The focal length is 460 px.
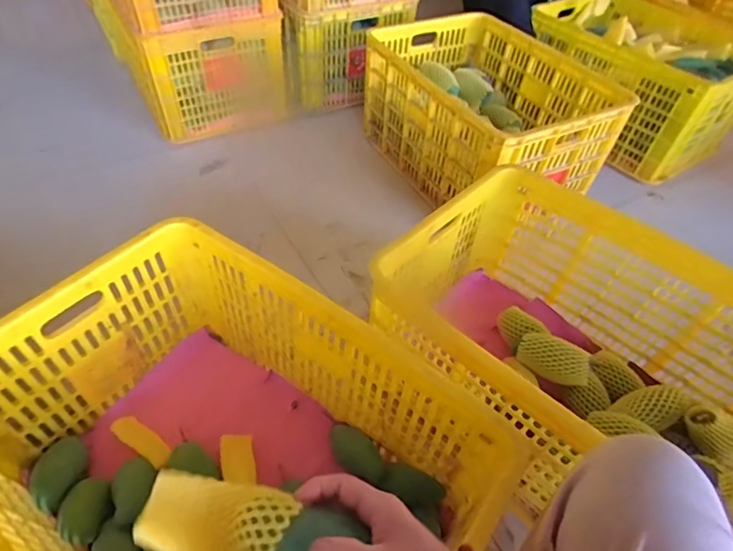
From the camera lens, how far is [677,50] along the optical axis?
1477 mm

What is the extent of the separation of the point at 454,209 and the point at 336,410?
1.314ft

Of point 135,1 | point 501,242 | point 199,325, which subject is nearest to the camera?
point 199,325

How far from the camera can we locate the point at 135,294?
2.357 ft

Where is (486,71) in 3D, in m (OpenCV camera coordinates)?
(0.394, -0.671, 1.544)

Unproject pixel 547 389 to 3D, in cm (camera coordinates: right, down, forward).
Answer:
(33.8, 21.4, 86.3)

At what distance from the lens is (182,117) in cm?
141.4

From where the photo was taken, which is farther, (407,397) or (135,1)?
(135,1)

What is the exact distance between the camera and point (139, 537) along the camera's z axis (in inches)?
12.65

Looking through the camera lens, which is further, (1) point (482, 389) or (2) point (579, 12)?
(2) point (579, 12)

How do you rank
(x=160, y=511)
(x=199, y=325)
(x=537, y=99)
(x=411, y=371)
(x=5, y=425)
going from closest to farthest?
(x=160, y=511) < (x=411, y=371) < (x=5, y=425) < (x=199, y=325) < (x=537, y=99)

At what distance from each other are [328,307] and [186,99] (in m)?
1.09

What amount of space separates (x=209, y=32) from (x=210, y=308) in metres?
0.89

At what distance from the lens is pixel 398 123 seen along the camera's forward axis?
1.34 m

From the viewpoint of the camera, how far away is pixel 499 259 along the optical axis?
1025mm

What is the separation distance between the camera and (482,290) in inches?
41.56

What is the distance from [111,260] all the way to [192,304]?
21.8 cm

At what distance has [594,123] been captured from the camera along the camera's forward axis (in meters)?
1.10

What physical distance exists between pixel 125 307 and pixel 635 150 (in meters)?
1.53

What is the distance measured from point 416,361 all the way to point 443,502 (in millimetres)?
313

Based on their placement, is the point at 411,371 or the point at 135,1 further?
the point at 135,1

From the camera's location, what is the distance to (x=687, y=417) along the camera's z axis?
30.20 inches

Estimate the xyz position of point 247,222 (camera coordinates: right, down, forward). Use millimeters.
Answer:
(-328, -144, 1255)
